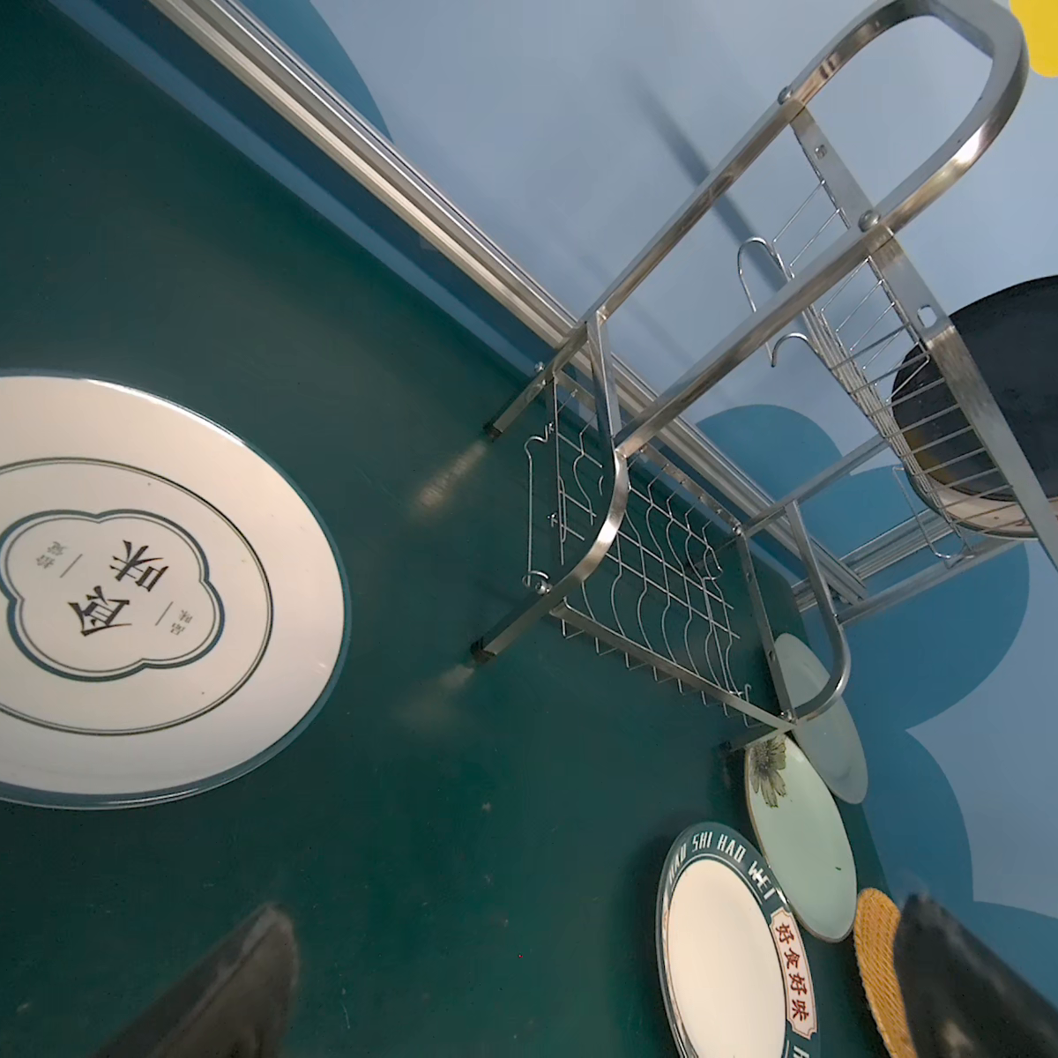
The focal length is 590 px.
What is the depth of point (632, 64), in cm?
46.1
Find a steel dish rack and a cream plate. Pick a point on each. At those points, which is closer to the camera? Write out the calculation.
Steel dish rack: pixel (628, 578), depth: about 58.7 cm
Cream plate: pixel (99, 651), depth: about 25.2 cm
Comparison: 25.2 < 58.7
Answer: cream plate
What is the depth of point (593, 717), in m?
0.470
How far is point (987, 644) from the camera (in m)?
0.814
